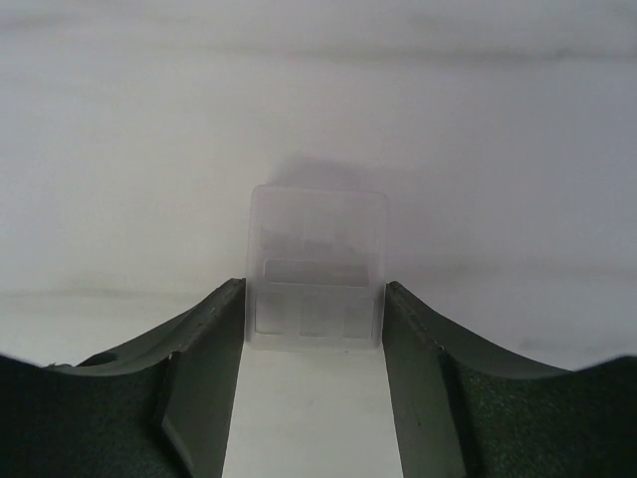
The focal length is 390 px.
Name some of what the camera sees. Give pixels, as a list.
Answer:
- clear plastic cover (317,249)

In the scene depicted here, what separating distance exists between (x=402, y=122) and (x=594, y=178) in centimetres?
8.3

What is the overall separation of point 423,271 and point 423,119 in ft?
0.203

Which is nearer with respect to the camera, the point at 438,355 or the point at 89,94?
the point at 438,355

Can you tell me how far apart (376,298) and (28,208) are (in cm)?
14.3

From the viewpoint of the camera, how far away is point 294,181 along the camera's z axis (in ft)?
0.522

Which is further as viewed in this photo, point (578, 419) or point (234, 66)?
point (234, 66)

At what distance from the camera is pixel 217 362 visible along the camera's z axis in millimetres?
103

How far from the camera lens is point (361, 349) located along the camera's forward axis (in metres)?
0.138

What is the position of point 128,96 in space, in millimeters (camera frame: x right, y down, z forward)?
(-77, -58, 156)

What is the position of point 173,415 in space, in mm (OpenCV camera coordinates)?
(-27, 32, 72)

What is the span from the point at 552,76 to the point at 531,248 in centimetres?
7.0

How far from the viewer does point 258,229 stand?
136 millimetres

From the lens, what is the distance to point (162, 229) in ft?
0.518

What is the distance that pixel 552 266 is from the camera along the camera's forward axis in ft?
0.529

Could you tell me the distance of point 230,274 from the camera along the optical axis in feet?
0.524

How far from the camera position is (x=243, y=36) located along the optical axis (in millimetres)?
157
